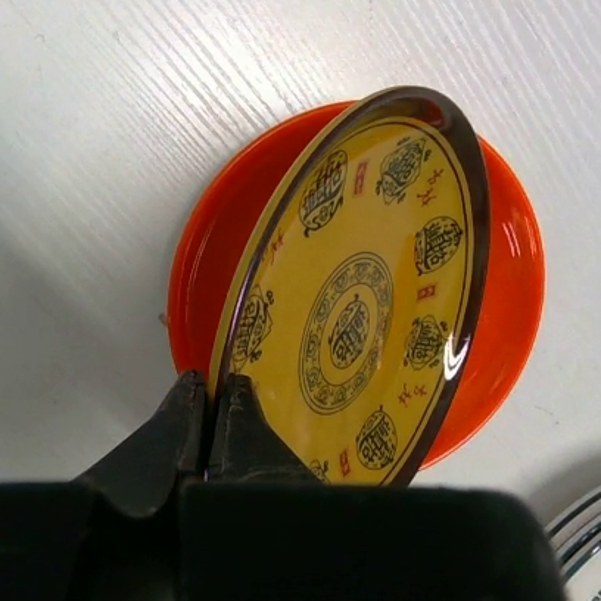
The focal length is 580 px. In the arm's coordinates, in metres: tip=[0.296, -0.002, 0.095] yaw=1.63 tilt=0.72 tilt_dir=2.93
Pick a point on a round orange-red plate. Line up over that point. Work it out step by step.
Round orange-red plate: pixel (504, 280)
Going straight down, the gripper lands at: (187, 336)
Gap right in the image ≈ 0.133 m
Gap up in the image ≈ 0.015 m
Image right, in the arm's axes = (cos(yaw), sin(yaw)) = (cos(1.63), sin(1.63)) = (-0.059, 0.998)
Image up, in the arm's axes = (-sin(yaw), cos(yaw)) = (-0.998, -0.059)
Move = gap right * image right + gap up * image up = 0.133 * (-0.059, 0.998) + 0.015 * (-0.998, -0.059) = (-0.023, 0.132) m
Target = tip + move = (0.296, -0.002) + (-0.023, 0.132) = (0.273, 0.130) m
Length of the move = sqrt((-0.023)^2 + 0.132^2) = 0.134 m
Lined up before the move (within 0.02 m)? 0.134 >= 0.02, so no
